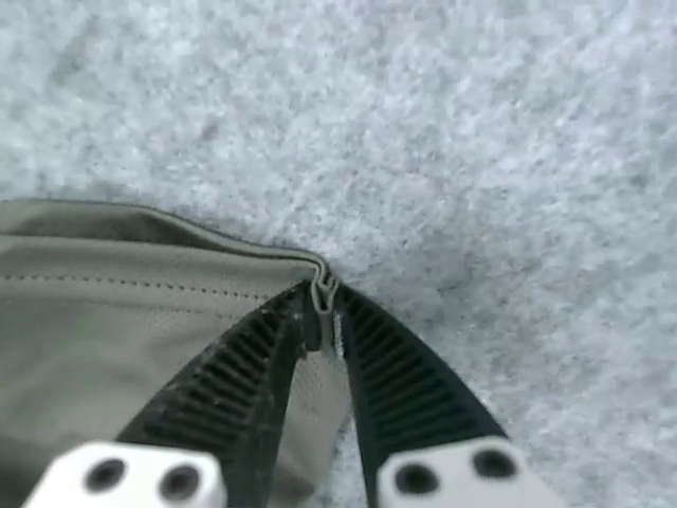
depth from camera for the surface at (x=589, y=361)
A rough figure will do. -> 5 inches
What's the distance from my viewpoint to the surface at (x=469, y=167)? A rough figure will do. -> 4 inches
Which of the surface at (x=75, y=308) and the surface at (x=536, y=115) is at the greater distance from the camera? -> the surface at (x=75, y=308)
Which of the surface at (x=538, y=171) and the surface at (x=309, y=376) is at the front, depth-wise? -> the surface at (x=538, y=171)
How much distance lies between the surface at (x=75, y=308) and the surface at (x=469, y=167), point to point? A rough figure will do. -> 4 inches
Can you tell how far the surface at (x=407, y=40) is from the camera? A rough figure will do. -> 4 inches
